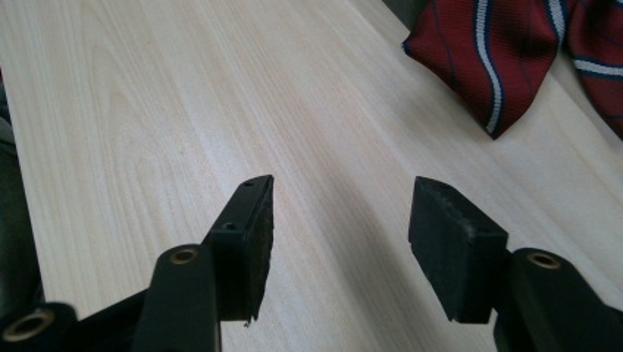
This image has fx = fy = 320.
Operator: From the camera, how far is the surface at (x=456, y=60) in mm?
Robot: 122 mm
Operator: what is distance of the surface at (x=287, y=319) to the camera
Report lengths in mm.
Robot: 137 mm
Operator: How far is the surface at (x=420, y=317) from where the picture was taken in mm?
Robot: 128 mm
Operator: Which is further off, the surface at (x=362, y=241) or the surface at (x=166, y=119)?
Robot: The surface at (x=166, y=119)
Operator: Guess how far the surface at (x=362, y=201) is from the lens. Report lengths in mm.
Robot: 145 mm
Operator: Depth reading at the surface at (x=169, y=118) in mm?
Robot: 176 mm
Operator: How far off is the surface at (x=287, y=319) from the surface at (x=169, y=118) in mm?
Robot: 122 mm
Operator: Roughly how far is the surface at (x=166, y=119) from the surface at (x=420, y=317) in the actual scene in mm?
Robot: 160 mm
